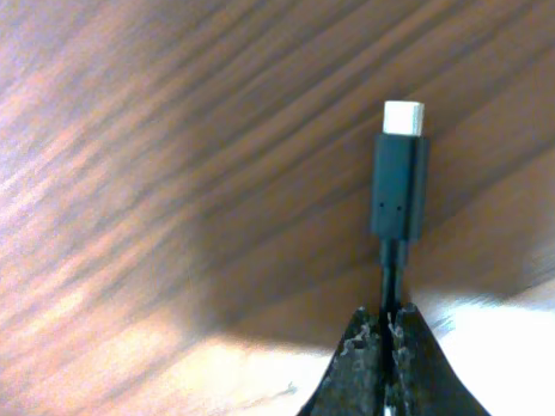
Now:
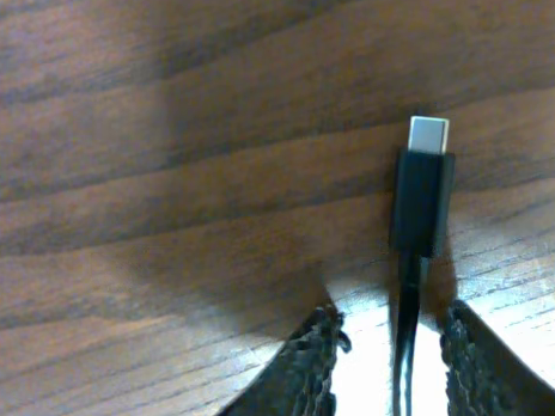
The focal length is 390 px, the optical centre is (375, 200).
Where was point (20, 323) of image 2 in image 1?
out of view
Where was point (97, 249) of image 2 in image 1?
out of view
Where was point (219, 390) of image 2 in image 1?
out of view
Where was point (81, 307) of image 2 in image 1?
out of view
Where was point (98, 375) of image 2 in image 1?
out of view
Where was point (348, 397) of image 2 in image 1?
out of view
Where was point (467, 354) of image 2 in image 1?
on the gripper
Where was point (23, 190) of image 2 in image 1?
out of view
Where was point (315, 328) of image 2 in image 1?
on the gripper
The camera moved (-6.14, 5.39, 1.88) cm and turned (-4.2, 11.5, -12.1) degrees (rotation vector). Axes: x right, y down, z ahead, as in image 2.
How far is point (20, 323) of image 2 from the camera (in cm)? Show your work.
In image 1: out of view, so can't triangulate
Depth: about 9.1 cm
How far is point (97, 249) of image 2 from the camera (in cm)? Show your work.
In image 1: out of view, so can't triangulate
Depth: about 8.7 cm
